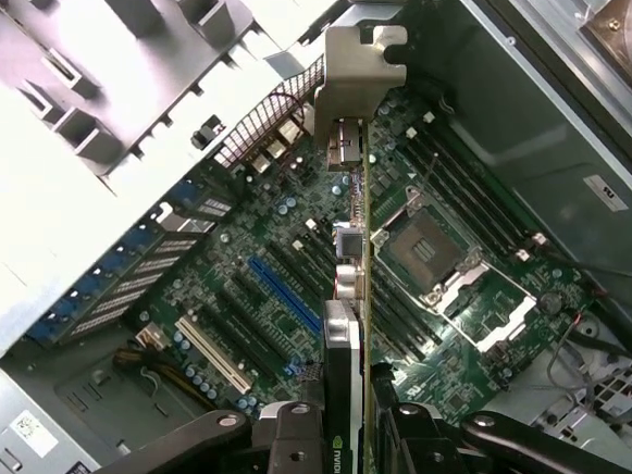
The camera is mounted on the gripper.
At what distance from the camera does the CPU socket at <425, 246> appear (centimeters)?
Answer:
Its depth is about 38.0 cm.
Compute the depth difference, the point at <0, 231> minus the point at <358, 357>. Answer in centimeters.
Answer:
The point at <0, 231> is 26.6 cm farther back.
Distance from camera: which is greater, the point at <508, 213> or the gpu at <344, 344>?
Answer:
It would be the point at <508, 213>.
From the camera, how far is the point at <128, 227> (centimeters)?
Answer:
Depth: 23.1 cm.
Measure the straight-line distance from the gpu at <344, 344> to the CPU socket at <425, 246>. Answer in centimeters.
Answer:
The distance is about 26.2 cm.
Find the distance between the point at <438, 362> and the camera. Answer in centimeters.
Answer:
It's about 38.1 cm away.
Measure the straight-line distance from the point at <420, 248> to the point at <0, 231>. Answer in centimeters.
Answer:
approx 38.8 cm
Say the depth of the point at <14, 94>. Answer in centimeters.
Answer:
Roughly 38.7 cm from the viewpoint.
